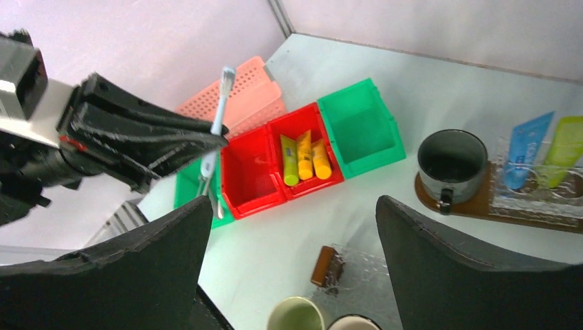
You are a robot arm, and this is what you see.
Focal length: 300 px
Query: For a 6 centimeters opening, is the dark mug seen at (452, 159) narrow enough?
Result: No
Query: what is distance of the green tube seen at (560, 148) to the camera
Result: 35.4 centimeters
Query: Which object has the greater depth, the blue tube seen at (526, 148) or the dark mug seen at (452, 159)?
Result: The dark mug
